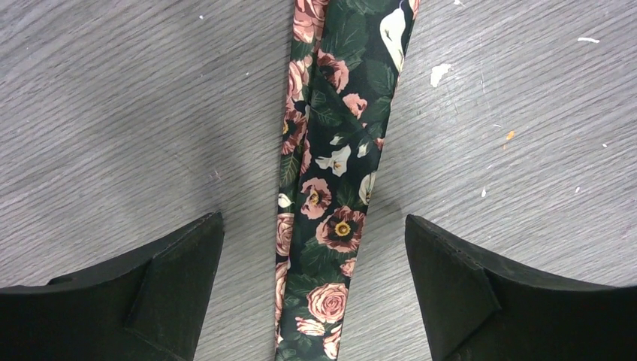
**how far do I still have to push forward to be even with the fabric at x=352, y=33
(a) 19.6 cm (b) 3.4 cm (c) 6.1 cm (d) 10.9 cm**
b

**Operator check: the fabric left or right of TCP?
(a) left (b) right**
b

